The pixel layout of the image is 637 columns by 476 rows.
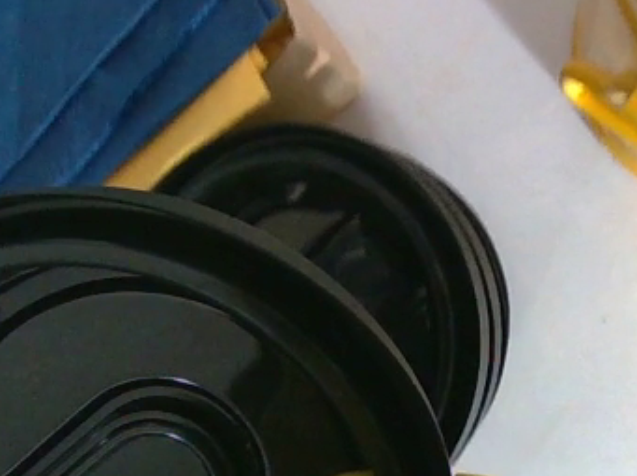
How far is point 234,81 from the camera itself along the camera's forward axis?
16.7 cm

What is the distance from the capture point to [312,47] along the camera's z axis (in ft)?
0.58

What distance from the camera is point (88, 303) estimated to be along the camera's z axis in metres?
0.10

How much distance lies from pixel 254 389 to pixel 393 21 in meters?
0.15

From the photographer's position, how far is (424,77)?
214mm

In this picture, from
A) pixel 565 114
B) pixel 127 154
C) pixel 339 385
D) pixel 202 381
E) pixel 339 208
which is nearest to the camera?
pixel 339 385

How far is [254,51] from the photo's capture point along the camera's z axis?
0.17 meters

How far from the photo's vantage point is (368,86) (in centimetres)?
22.0

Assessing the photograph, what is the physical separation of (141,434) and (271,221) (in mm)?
61

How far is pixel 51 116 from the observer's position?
17.8 cm

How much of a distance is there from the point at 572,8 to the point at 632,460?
5.04 inches

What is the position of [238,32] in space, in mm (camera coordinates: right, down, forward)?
(-17, -45, 165)

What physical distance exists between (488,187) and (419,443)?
0.450 feet

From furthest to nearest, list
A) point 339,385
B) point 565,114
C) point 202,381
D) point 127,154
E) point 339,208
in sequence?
point 565,114 → point 127,154 → point 339,208 → point 202,381 → point 339,385

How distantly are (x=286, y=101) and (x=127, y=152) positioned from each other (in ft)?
0.13

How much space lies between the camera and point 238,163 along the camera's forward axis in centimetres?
15.2

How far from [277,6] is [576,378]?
12.6 centimetres

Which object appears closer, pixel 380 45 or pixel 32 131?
pixel 32 131

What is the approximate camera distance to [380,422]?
8.1 cm

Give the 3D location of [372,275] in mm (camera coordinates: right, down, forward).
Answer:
(11, 8, 150)

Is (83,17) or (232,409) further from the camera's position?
(83,17)

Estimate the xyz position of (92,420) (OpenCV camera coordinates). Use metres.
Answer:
(-0.031, 0.025, 0.104)

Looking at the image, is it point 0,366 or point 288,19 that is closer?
point 0,366
